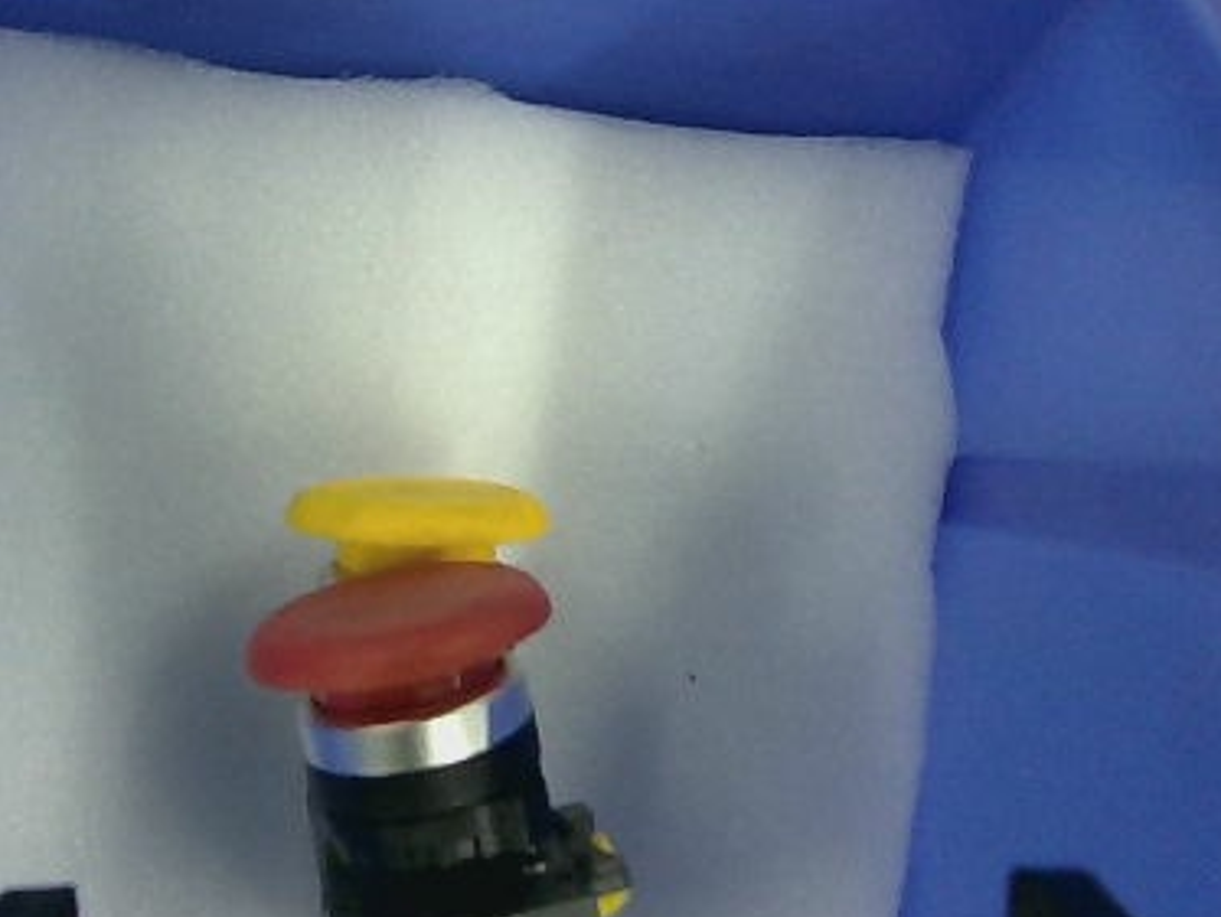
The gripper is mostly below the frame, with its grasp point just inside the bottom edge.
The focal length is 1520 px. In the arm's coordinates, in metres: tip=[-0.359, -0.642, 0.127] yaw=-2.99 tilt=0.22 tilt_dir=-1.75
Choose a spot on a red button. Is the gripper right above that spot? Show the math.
Red button: pixel (403, 641)
Where the gripper would land: (499, 845)
Error right in the image ≈ -0.011 m
Error up in the image ≈ 0.026 m
Image right, in the arm's axes = (cos(yaw), sin(yaw)) = (cos(-2.99), sin(-2.99)) = (-0.989, -0.151)
Image up, in the arm's axes = (-sin(yaw), cos(yaw)) = (0.151, -0.989)
Move = error right × image right + error up × image up = -0.011 × (-0.989, -0.151) + 0.026 × (0.151, -0.989) = (0.015, -0.024) m
New position = tip + move = (-0.359, -0.642) + (0.015, -0.024) = (-0.344, -0.666) m
Distance to move = √(0.015² + (-0.024)²) = 0.028 m
Lined up (within 0.02 m)? 0.028 ≥ 0.02, so no
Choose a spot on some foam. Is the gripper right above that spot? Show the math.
Foam: pixel (207, 288)
Where the gripper would land: (499, 845)
Error right in the image ≈ -0.040 m
Error up in the image ≈ 0.079 m
Image right, in the arm's axes = (cos(yaw), sin(yaw)) = (cos(-2.99), sin(-2.99)) = (-0.989, -0.151)
Image up, in the arm's axes = (-sin(yaw), cos(yaw)) = (0.151, -0.989)
Move = error right × image right + error up × image up = -0.040 × (-0.989, -0.151) + 0.079 × (0.151, -0.989) = (0.051, -0.072) m
New position = tip + move = (-0.359, -0.642) + (0.051, -0.072) = (-0.308, -0.714) m
Distance to move = √(0.051² + (-0.072)²) = 0.088 m
Lined up (within 0.02 m)? 0.088 ≥ 0.02, so no
